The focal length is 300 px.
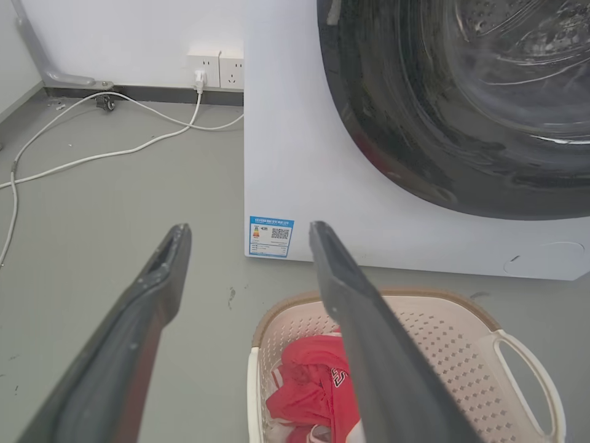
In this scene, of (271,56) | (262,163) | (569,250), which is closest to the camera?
(271,56)

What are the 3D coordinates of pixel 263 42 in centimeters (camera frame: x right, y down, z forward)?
(-2.9, -16.6, 27.0)

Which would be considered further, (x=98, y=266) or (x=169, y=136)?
(x=169, y=136)

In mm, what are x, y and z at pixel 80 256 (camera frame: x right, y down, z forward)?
(-442, 74, 572)

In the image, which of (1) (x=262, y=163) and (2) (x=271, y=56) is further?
(1) (x=262, y=163)

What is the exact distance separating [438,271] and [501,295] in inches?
5.11

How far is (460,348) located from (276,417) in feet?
0.855

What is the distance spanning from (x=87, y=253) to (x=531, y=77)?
75.8 cm

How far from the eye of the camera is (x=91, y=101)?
0.947 metres

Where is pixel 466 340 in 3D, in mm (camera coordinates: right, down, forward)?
(224, 156, 422)

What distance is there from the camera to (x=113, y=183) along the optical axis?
28.14 inches

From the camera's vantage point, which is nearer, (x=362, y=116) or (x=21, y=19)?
(x=362, y=116)

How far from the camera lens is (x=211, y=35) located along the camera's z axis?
833 mm

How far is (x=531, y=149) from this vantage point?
1.105 feet

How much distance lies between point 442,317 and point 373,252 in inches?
6.01

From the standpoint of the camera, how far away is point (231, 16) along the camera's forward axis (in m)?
0.788

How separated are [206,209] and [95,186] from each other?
0.306m

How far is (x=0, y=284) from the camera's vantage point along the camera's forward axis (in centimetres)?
51.2

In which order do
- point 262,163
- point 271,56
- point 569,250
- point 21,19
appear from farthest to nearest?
point 21,19
point 569,250
point 262,163
point 271,56

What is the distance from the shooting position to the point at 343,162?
1.255 feet

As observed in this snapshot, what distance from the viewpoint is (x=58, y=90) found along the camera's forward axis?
2.977 feet

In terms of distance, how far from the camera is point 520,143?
33.5cm

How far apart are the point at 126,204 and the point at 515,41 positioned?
2.405 feet
